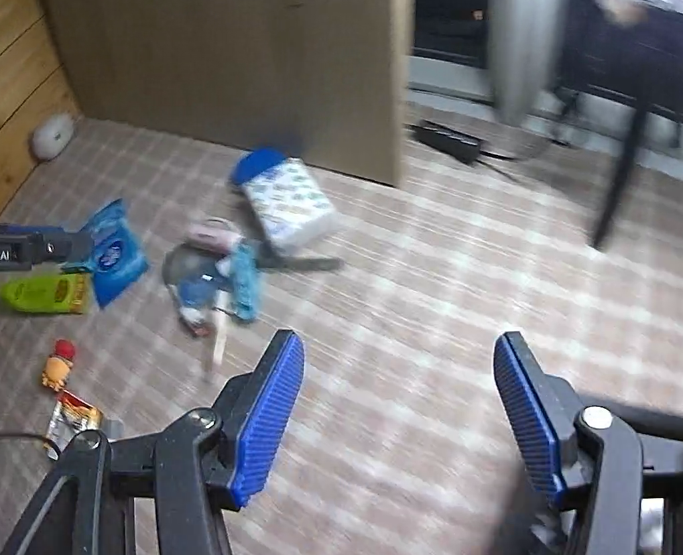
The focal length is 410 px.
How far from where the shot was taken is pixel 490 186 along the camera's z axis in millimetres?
327

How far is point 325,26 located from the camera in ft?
0.87

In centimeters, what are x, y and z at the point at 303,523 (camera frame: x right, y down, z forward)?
(-2.9, 15.9, 23.2)

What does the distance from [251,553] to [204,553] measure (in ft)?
0.76

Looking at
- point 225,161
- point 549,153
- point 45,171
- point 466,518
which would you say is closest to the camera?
point 466,518

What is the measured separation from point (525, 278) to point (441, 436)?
13.0 cm

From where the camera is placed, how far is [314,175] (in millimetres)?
371

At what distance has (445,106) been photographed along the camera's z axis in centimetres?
38.0

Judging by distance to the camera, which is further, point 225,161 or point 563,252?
point 225,161

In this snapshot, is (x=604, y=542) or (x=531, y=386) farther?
(x=531, y=386)

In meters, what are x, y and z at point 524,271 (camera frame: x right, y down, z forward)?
(0.134, -0.002, 0.284)

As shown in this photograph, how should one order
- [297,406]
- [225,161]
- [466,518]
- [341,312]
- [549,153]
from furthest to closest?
[225,161], [549,153], [341,312], [297,406], [466,518]

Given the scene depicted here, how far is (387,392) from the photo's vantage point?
10.41 inches

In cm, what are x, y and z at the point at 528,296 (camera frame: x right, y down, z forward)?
(13.3, 1.6, 27.4)

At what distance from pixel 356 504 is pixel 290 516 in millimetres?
44

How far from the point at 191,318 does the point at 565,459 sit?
30.0cm

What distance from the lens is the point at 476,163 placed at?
34.1 centimetres

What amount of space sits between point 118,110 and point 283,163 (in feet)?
1.06

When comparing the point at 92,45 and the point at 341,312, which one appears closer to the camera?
the point at 341,312

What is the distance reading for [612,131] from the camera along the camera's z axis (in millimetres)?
319

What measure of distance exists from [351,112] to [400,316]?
6.46 inches

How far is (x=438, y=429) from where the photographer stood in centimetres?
24.5

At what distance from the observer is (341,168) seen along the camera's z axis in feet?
1.19
